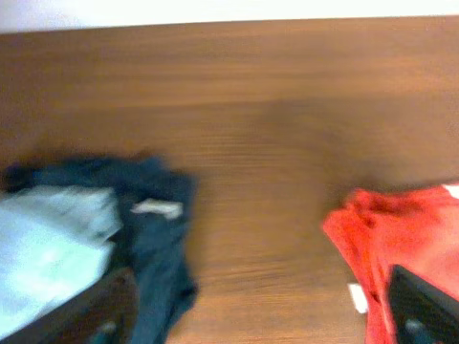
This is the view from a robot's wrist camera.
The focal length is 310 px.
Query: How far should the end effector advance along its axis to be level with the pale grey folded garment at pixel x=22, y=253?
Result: 18.1 centimeters.
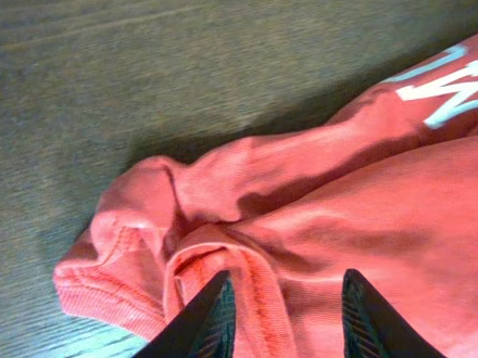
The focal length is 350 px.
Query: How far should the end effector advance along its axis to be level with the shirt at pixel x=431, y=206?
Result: 7.0 centimeters.
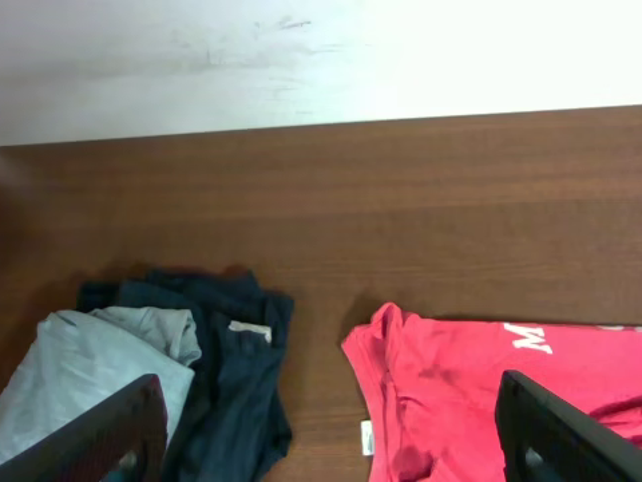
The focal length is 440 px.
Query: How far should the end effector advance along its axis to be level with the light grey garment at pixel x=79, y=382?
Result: 23.1 centimeters.
